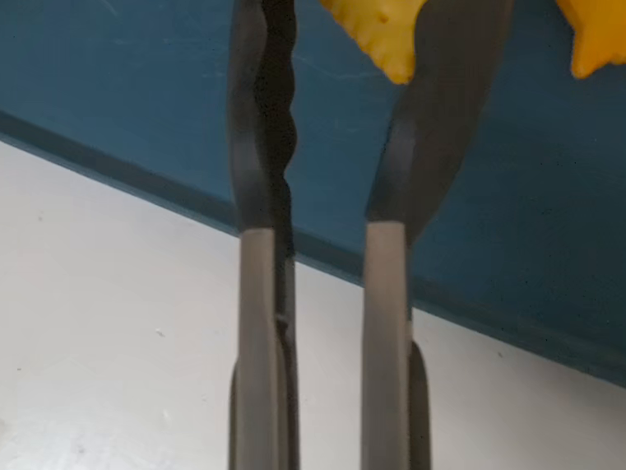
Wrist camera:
1. i need the depth for point (x=200, y=183)
In millimeters, please. No need to be exact.
204 millimeters.
2. i need the depth for point (x=111, y=351)
In millimeters, please. No need to be exact.
203 millimeters.
3. i need the depth for point (x=129, y=15)
In millimeters, please. No need to be exact.
215 millimeters.
4. i need the depth for point (x=24, y=447)
In millimeters, please. No need to be exact.
202 millimeters.
5. i need the depth for point (x=98, y=144)
In millimeters, please. No need to be exact.
210 millimeters.
6. i need the depth for point (x=487, y=253)
In millimeters, please. No need to be exact.
192 millimeters.
7. how far away is point (x=81, y=63) from the camera in this shot
In millimeters, please. No need to be exact.
214 millimeters.
